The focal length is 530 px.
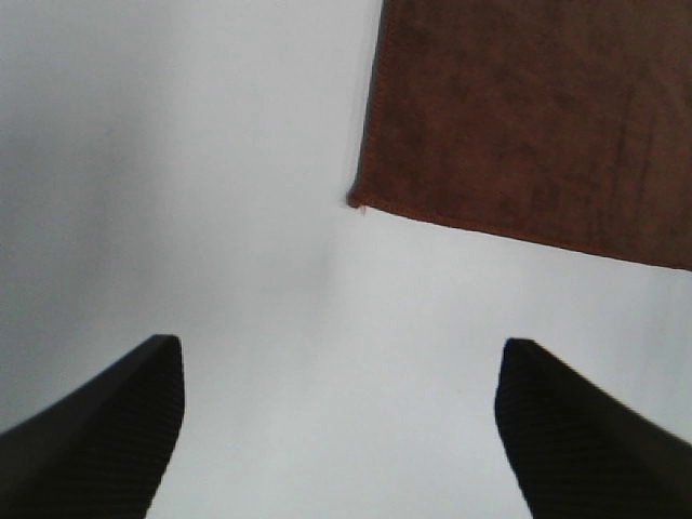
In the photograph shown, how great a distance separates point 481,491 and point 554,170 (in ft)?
0.598

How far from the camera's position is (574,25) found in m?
0.304

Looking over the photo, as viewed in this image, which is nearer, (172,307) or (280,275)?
(172,307)

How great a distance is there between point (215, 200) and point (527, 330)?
196 mm

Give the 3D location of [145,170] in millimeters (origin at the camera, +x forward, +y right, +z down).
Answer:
(184, -68, -23)

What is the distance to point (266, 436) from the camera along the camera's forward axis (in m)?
0.217

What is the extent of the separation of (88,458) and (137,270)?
11.5 cm

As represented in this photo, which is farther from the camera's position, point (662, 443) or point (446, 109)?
point (446, 109)

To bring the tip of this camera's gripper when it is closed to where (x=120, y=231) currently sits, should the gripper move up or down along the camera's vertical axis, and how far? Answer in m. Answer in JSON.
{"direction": "up", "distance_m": 0.033}

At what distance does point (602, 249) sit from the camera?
0.335 m

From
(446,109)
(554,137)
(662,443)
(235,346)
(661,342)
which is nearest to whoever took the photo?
(662,443)

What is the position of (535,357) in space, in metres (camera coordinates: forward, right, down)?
(0.107, 0.038, 0.024)

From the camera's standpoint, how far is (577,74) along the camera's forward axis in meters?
0.309

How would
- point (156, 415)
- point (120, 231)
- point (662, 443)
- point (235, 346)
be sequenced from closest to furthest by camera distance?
1. point (662, 443)
2. point (156, 415)
3. point (120, 231)
4. point (235, 346)

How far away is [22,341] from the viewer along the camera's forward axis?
16.7cm

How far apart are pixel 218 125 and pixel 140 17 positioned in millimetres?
43

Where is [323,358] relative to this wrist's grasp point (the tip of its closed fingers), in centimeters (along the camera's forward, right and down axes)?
(10.9, -0.9, 2.1)

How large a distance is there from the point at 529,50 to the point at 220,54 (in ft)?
0.564

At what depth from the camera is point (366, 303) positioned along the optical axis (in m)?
0.240

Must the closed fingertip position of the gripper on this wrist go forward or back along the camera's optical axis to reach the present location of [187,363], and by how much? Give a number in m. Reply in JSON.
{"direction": "forward", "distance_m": 0.076}

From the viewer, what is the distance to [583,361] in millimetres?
336

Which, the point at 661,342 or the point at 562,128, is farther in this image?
the point at 661,342

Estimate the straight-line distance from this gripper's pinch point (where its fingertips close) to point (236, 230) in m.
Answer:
0.098

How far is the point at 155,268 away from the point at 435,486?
0.599 feet

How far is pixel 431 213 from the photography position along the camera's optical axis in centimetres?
25.6

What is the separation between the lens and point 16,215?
16.5 cm

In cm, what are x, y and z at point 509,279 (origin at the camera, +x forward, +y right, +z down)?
(29.2, 9.0, 2.4)
